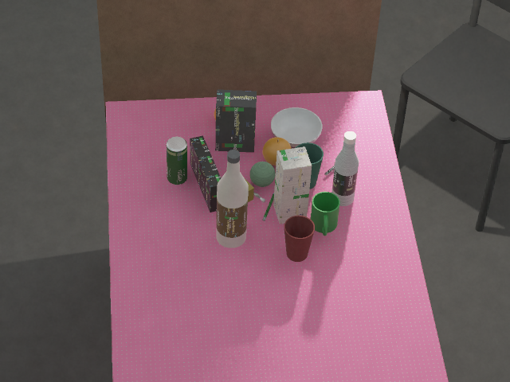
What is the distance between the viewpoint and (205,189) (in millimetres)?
3333

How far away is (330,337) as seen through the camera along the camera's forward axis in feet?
10.133

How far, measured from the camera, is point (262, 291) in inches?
124.93

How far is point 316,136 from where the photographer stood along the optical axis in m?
3.507

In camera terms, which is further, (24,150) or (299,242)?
(24,150)

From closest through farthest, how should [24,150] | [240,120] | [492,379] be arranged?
[240,120]
[492,379]
[24,150]

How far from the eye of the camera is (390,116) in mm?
4842

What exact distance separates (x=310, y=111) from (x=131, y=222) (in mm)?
599

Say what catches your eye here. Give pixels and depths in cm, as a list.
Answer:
- ball [262,173]: 335.7 cm

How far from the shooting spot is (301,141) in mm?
3517

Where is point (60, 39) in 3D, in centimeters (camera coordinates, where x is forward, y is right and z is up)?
(507.1, -75.6, 59.1)

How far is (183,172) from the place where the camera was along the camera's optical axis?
3369 mm

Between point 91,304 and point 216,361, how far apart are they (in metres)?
1.262

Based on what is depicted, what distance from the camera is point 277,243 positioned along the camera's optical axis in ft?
10.756

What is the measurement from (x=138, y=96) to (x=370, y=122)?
2.361ft

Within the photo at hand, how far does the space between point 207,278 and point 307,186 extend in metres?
0.336

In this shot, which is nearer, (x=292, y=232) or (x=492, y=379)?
(x=292, y=232)

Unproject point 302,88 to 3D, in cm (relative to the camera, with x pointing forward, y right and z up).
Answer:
(388.1, 14.1, 30.5)
